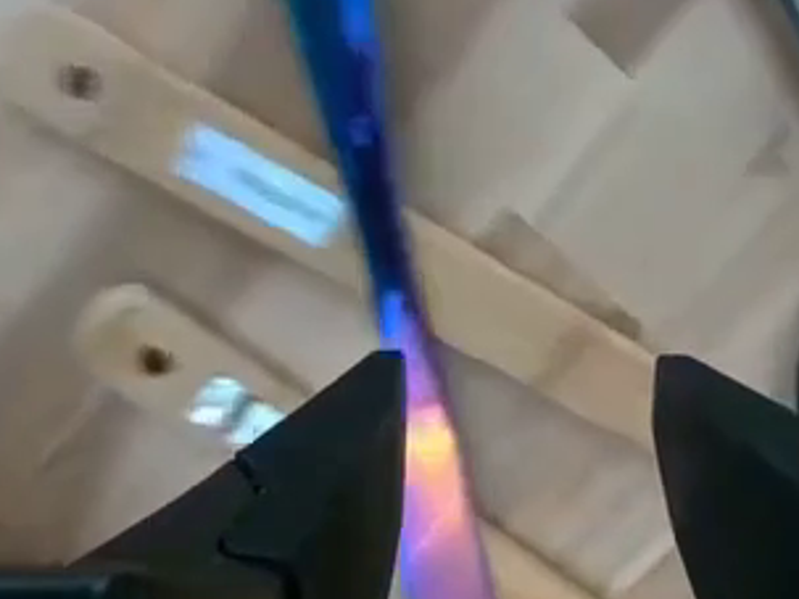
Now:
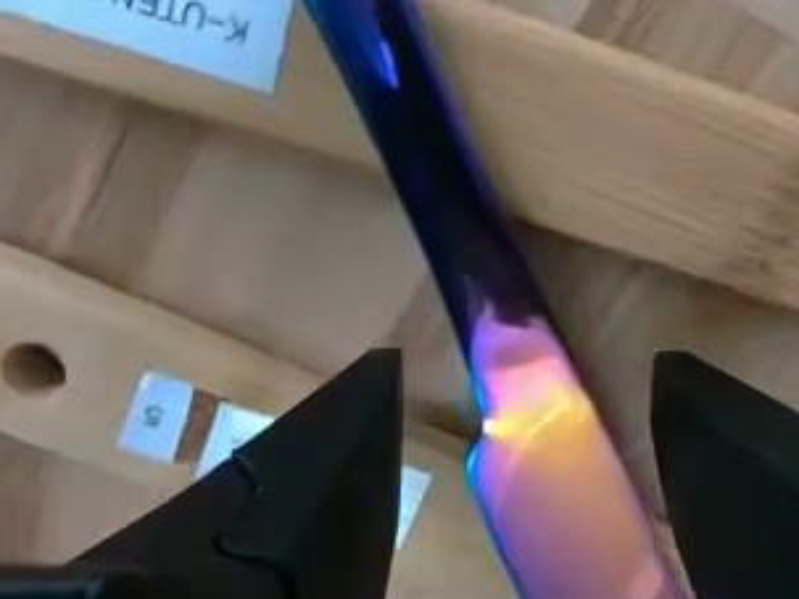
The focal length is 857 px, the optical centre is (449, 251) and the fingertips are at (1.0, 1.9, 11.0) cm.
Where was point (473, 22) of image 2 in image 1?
[426, 231]
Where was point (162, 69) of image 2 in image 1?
[266, 225]
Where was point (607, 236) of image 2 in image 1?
[478, 352]
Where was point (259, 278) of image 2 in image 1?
[289, 339]
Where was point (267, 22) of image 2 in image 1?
[326, 214]
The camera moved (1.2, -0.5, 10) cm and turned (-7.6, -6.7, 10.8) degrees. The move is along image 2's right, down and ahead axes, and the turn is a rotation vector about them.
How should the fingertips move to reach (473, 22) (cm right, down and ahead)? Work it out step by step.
In image 1: (426, 231)
Lens distortion: small
With the camera's turn undone = (426, 231) rotated by (7.6, 6.7, -10.8) degrees = (512, 112)
Shift in y = 112 − 22 = 90 px
Pixels from centre = 112 − 251 = -139 px
Depth = (focal length × move down − pixels from centre × move ahead) / shift = (857 × (-0.5) − (-139) × 10) / 90 = (-428.5 − (-1390)) / 90 = 961.5 / 90 = 10.7 cm
Right of the camera = (x − centre x) × depth / focal length = (473 − 449) × 10.7 / 857 = 0.3 cm
Down from the camera = (y − centre y) × depth / focal length = (22 − 251) × 10.7 / 857 = -2.9 cm
From the fingertips = (right, down, depth) − fingertips = (0.3, -2.9, 10.7) − (1.0, 1.9, 11.0) = (-0.7, -4.8, -0.3) cm
Between the fingers? no
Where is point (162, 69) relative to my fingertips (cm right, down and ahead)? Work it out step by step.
In image 1: (266, 225)
Lens distortion: small
With the camera's turn undone = (266, 225) rotated by (7.6, 6.7, -10.8) degrees = (355, 138)
Shift in x = 355 − 162 = 193 px
Pixels from centre = 355 − 449 = -94 px
Depth = (focal length × move right − pixels from centre × move ahead) / shift = (857 × 1.2 − (-94) × 10) / 193 = (1028.4 − (-940)) / 193 = 1968.4 / 193 = 10.2 cm
Right of the camera = (x − centre x) × depth / focal length = (162 − 449) × 10.2 / 857 = -3.4 cm
Down from the camera = (y − centre y) × depth / focal length = (69 − 251) × 10.2 / 857 = -2.2 cm
From the fingertips = (right, down, depth) − fingertips = (-3.4, -2.2, 10.2) − (1.0, 1.9, 11.0) = (-4.4, -4.1, -0.8) cm
Between the fingers? no
